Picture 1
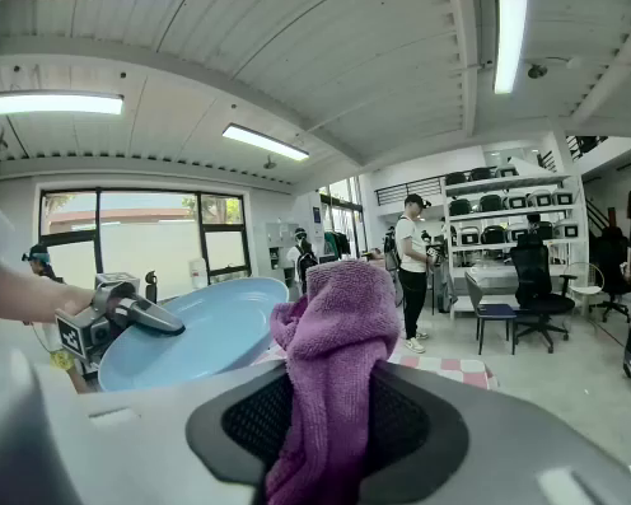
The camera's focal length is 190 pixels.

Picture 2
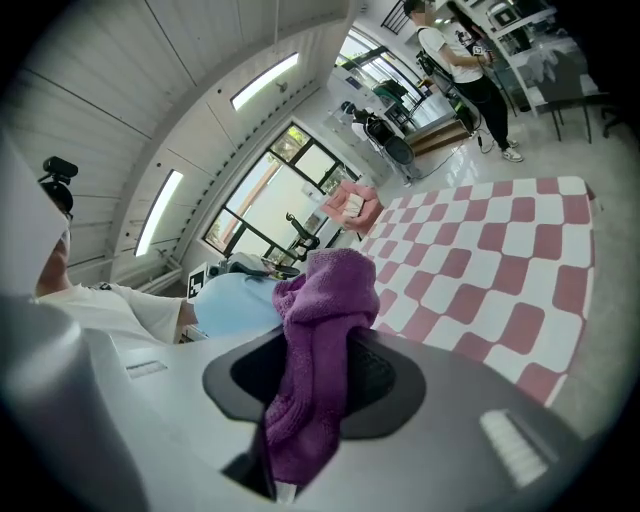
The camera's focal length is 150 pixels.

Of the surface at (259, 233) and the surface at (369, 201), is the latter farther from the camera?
No.
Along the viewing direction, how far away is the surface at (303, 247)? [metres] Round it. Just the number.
3.0
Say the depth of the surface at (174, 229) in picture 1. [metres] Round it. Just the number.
3.1
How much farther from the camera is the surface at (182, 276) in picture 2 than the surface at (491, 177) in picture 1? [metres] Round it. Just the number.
1.2
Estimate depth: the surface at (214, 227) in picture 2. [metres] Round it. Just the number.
3.4
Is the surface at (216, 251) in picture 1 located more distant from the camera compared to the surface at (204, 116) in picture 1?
Yes.
